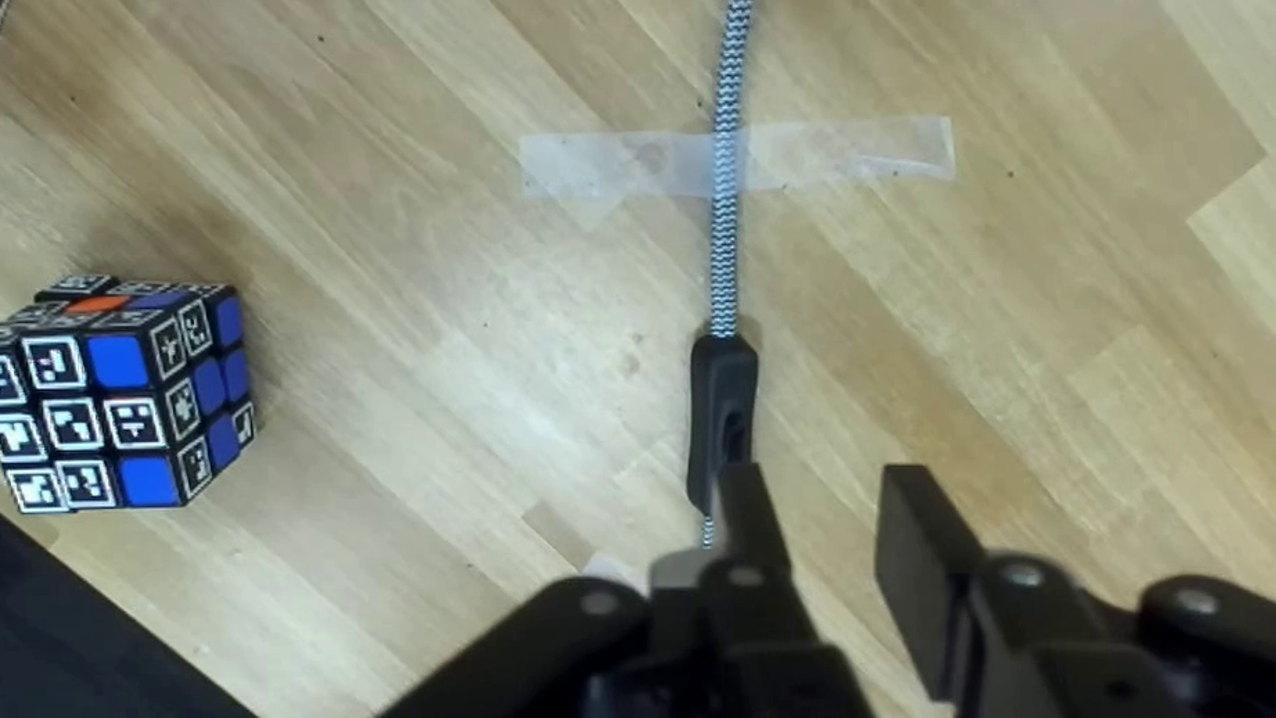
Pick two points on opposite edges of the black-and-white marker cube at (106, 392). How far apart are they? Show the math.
Real span ≈ 7.4 cm
Endpoints: (100, 275), (113, 508)
Span in pixels = sqrt((113 - 100)^2 + (508 - 275)^2) = 233 px
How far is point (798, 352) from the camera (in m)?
0.321
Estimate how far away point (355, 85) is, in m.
0.295
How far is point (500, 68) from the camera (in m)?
0.290
